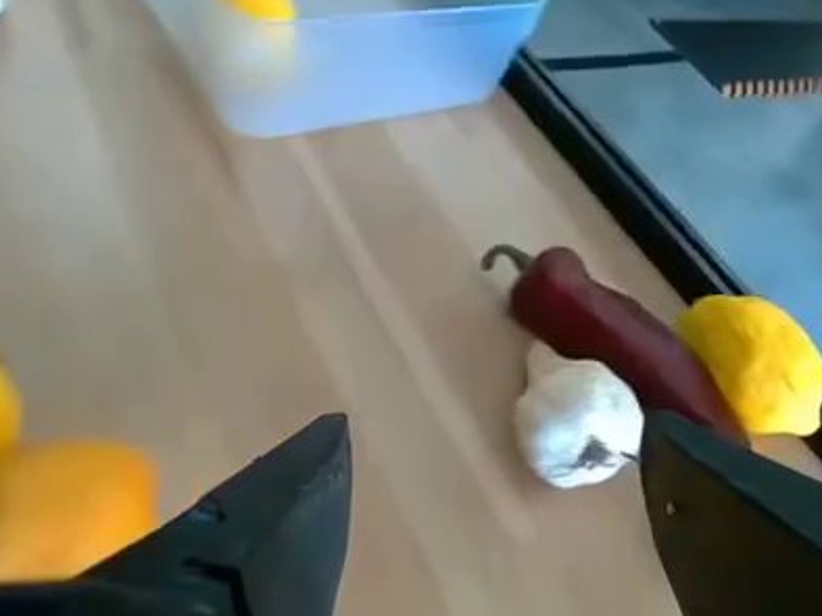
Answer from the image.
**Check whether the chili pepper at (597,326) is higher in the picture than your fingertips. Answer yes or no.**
Yes

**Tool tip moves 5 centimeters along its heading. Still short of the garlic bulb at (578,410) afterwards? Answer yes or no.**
Yes

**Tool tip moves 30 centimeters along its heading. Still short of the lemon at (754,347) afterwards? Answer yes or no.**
No

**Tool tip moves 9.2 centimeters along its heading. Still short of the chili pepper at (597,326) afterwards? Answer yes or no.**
Yes

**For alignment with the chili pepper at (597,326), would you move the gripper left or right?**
Right

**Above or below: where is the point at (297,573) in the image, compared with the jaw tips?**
Below

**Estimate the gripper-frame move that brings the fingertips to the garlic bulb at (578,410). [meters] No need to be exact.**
Right 0.04 meters, down 0.05 meters, forward 0.12 meters

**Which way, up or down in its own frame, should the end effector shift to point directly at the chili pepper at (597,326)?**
Down

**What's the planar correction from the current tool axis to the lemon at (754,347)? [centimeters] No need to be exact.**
Right 12 centimeters, down 5 centimeters

